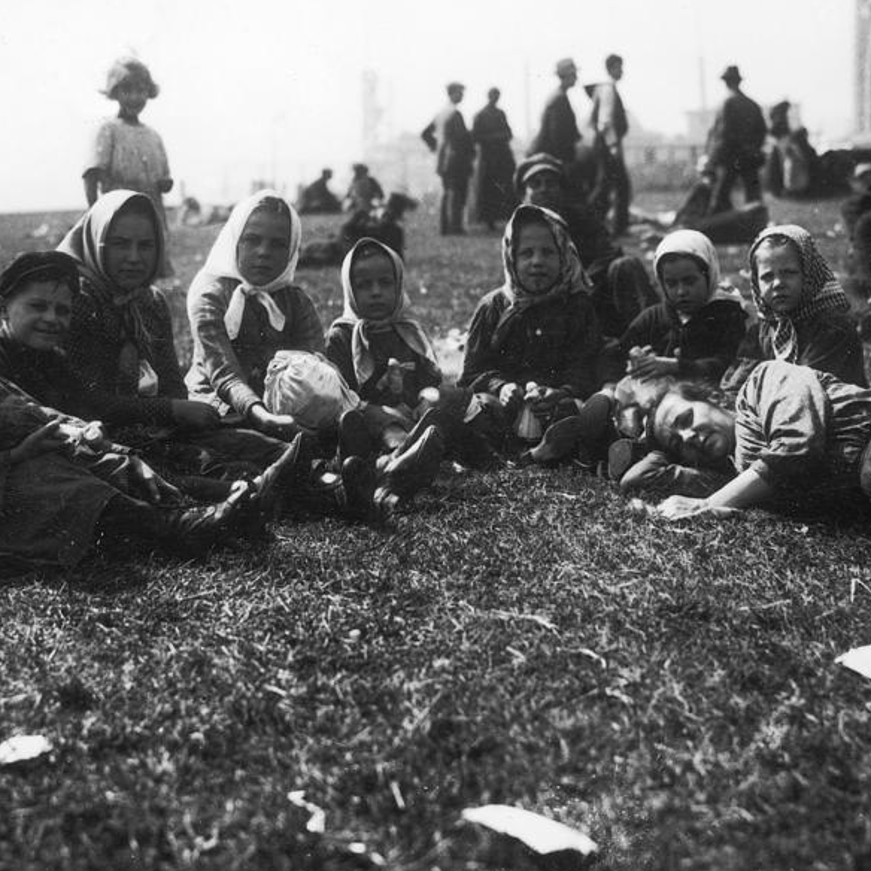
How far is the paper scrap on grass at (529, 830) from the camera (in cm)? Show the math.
Edge pixels: (475, 807), (587, 855)
True size ≈ 26.0 cm
Size in pixels = √((587 − 475)² + (855 − 807)²) = 122 px
Focal length ≈ 1170 px
Distance from the camera = focal length × true size / size in pixels = 1170 × 26.0 / 122 = 249.3 cm
